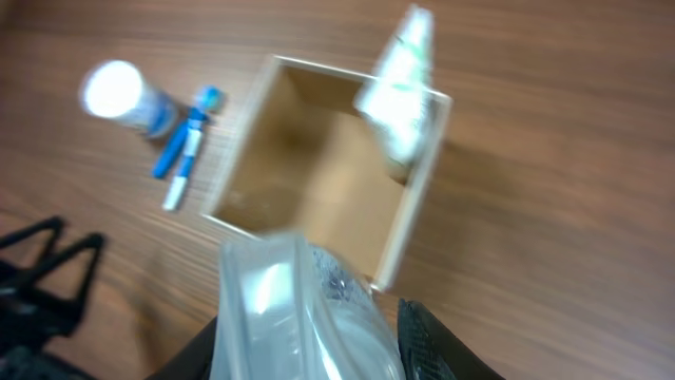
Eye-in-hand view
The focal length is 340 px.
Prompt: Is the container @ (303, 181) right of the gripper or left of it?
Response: Left

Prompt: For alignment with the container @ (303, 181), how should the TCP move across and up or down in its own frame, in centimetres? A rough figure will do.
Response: Left by 4 centimetres, down by 10 centimetres

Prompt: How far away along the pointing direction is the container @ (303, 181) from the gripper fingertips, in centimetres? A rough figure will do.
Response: Approx. 33 centimetres

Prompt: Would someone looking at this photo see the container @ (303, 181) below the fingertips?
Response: No

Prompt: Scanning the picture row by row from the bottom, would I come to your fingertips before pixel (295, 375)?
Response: No

